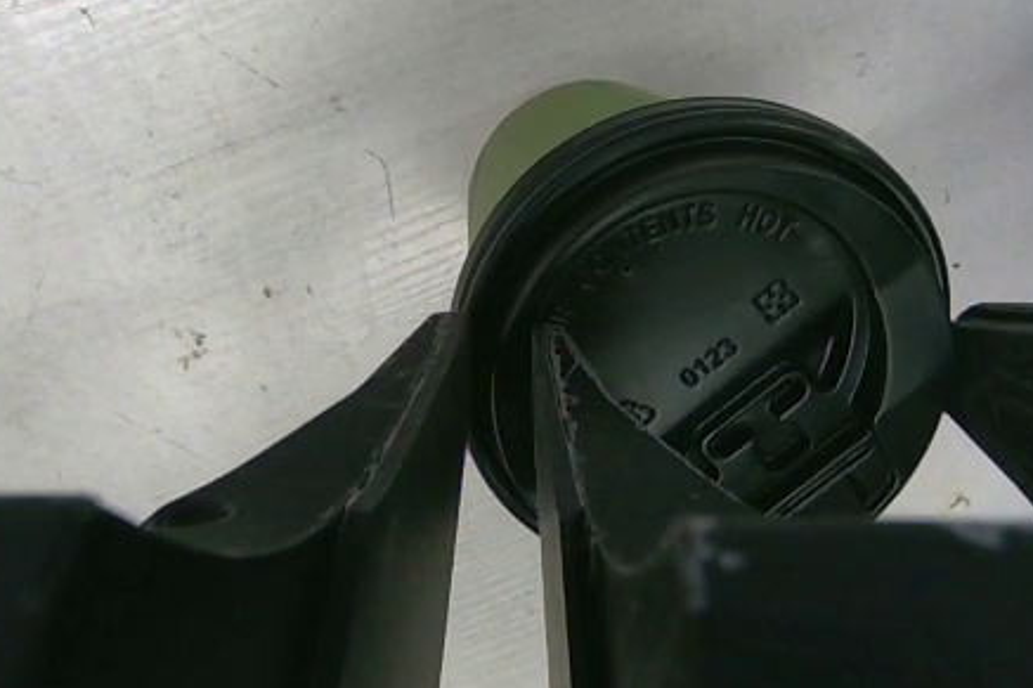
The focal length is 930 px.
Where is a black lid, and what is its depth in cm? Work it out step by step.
Location: (736, 263)
Edges: (469, 315), (946, 302)
Span in pixels = √((946 − 469)² + (315 − 302)²) = 477 px
Actual span ≈ 8.1 cm
Distance from the camera = focal length × actual span ÷ span in pixels = 930 × 8.1 ÷ 477 = 15.8 cm
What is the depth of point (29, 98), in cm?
23.2
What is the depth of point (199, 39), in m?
0.235
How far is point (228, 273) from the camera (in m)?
0.256
